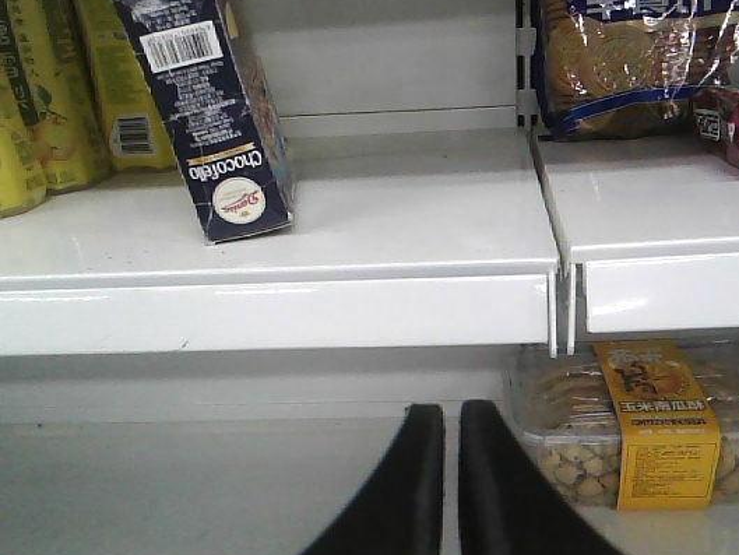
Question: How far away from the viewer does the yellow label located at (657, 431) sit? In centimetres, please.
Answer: 52.4 centimetres

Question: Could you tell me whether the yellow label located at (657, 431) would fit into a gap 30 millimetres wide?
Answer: No

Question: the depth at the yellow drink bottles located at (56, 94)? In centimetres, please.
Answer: 44.5 centimetres

